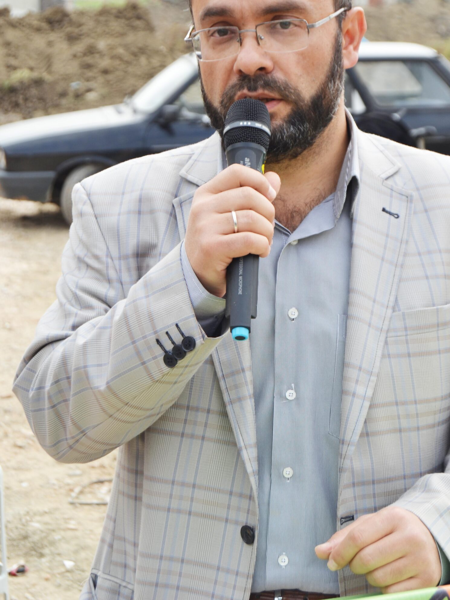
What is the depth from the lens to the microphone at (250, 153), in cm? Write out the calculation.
Edge pixels: (252, 98), (233, 337)
Real size across the view: about 23.9 cm
Size in pixels = sqrt((252 - 233)^2 + (337 - 98)^2) = 240 px
Focal length: about 1760 px
Distance from the camera = focal length * real size / size in pixels = 1760 * 23.9 / 240 = 175.3 cm
